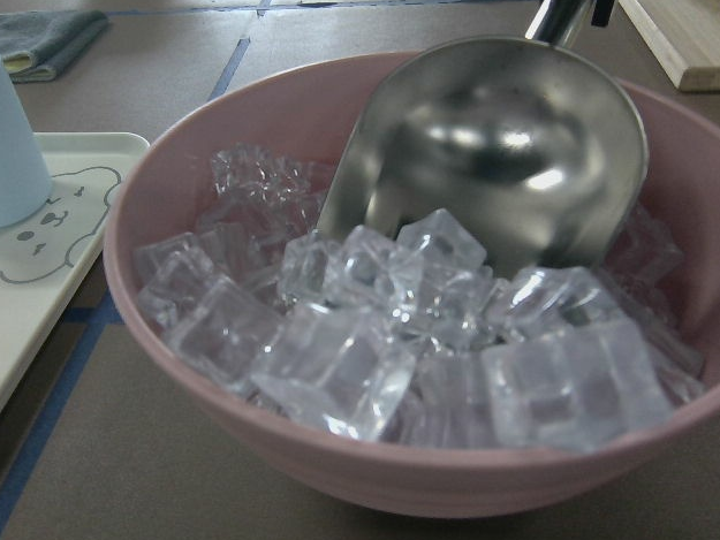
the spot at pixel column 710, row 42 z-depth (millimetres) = 392
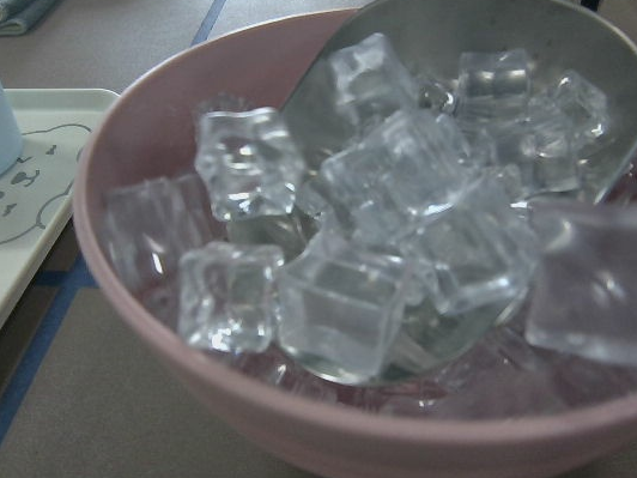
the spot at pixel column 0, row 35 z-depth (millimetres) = 475
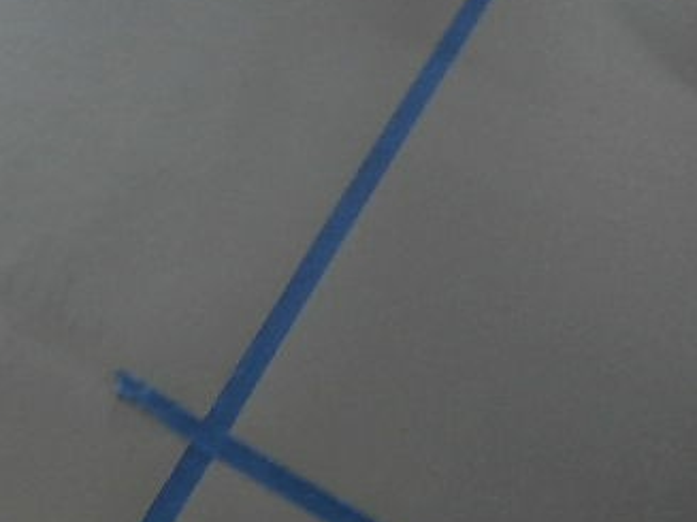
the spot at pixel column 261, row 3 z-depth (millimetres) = 436
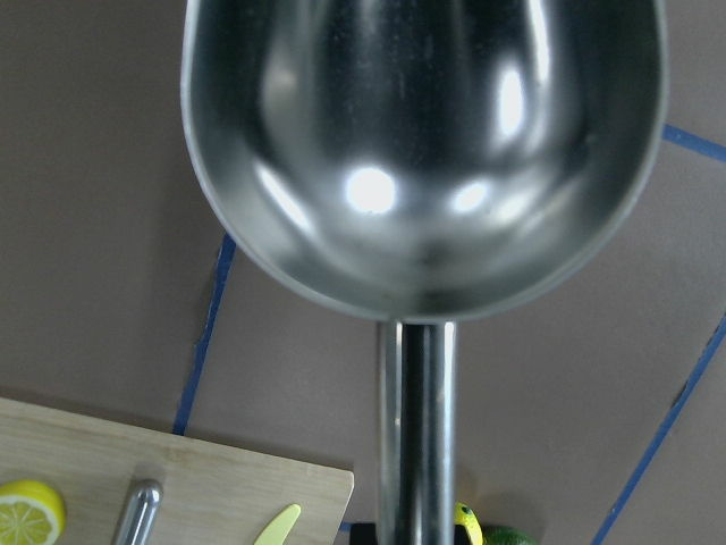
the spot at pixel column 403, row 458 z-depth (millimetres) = 83
